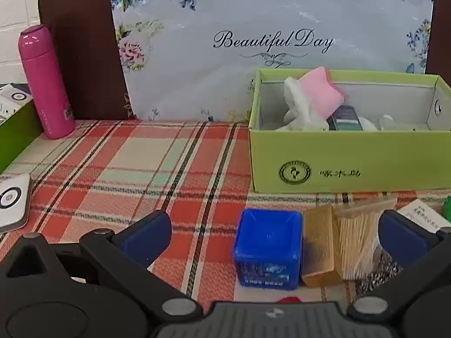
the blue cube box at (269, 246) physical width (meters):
0.056
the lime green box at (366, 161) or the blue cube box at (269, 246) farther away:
lime green box
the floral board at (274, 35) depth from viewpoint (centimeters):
45.3
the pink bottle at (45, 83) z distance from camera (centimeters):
43.3
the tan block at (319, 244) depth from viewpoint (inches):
11.1
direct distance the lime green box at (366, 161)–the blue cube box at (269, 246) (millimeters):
155
